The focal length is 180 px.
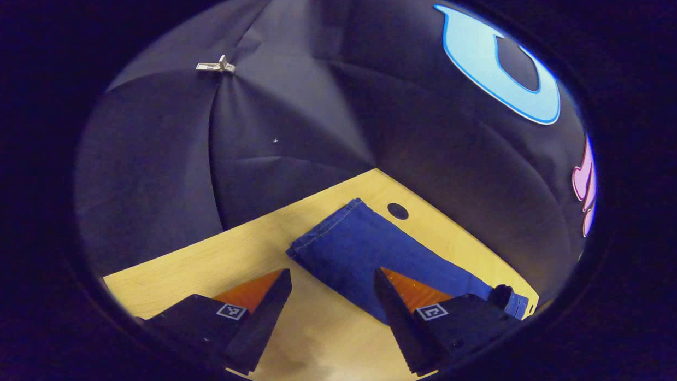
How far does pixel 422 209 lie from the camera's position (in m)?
0.402

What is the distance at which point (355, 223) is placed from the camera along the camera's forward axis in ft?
0.930

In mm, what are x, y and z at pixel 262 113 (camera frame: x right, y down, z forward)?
(-191, -223, 374)

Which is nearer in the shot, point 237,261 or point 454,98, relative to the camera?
point 237,261

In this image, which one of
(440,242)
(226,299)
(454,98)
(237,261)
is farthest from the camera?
(440,242)

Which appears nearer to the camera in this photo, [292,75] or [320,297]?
[320,297]

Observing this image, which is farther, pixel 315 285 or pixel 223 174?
pixel 223 174

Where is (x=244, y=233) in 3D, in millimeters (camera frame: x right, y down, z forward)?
(-126, 66, 204)

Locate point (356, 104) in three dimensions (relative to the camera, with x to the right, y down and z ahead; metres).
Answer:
(0.044, -0.235, 0.371)

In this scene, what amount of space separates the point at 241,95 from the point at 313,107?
200 millimetres

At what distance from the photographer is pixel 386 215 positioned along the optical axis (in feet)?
1.118

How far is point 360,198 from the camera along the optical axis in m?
0.356

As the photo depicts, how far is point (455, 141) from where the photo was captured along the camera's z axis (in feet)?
0.939

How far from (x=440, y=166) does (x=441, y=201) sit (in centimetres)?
11.1

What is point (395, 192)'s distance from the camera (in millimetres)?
420

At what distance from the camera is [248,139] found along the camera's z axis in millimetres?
407

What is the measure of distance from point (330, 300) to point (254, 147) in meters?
0.435

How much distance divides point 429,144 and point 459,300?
347 mm

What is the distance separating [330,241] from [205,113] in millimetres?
489

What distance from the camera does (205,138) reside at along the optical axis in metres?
0.375

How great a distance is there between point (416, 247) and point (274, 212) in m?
0.256

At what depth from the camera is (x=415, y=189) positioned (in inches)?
17.09

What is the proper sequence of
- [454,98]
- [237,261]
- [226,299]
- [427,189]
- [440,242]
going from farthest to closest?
1. [427,189]
2. [440,242]
3. [454,98]
4. [237,261]
5. [226,299]
